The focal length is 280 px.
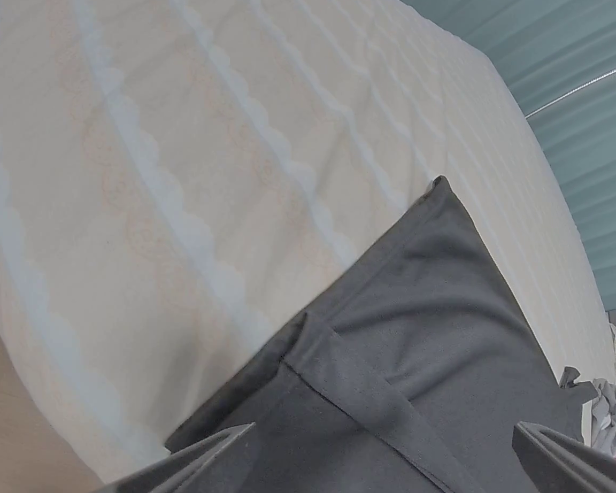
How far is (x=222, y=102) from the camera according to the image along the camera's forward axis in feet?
0.582

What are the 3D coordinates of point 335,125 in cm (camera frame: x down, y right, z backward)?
(-9.8, 1.8, -22.1)

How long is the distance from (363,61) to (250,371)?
332 mm

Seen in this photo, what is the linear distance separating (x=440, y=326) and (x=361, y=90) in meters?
0.238

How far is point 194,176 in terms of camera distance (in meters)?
0.152

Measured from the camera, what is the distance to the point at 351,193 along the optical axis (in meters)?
0.203

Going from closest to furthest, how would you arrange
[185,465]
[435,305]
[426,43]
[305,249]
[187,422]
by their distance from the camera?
[185,465]
[187,422]
[305,249]
[435,305]
[426,43]

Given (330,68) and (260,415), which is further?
(330,68)

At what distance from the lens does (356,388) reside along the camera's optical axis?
0.459ft

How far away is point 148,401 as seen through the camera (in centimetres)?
10.6

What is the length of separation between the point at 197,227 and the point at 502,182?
47.7 centimetres

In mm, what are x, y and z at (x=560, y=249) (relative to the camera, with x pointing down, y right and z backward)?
(-18, 642, -529)

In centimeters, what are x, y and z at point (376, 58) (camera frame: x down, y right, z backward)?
(-23.9, 7.1, -31.5)

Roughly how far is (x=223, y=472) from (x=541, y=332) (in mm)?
449

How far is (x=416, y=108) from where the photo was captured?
0.318 m

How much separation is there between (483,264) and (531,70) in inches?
59.86

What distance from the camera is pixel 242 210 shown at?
158mm

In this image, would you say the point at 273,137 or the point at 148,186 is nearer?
the point at 148,186

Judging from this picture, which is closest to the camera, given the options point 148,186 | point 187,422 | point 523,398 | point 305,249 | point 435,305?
point 187,422

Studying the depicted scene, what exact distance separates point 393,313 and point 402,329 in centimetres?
1.3

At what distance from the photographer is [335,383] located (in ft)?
0.448

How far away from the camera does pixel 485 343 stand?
21.4 cm

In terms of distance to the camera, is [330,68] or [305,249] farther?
[330,68]
